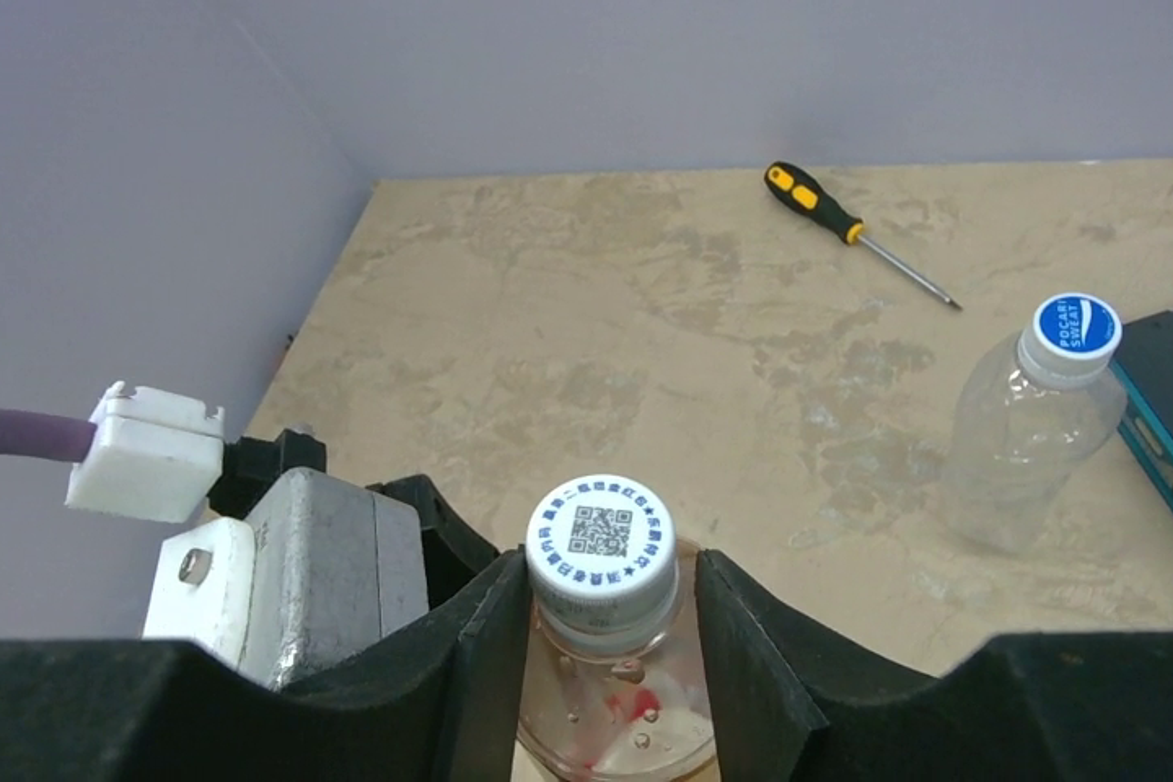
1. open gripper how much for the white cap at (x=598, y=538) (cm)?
2.7
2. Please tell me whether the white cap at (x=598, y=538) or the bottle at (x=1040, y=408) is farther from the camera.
bottle
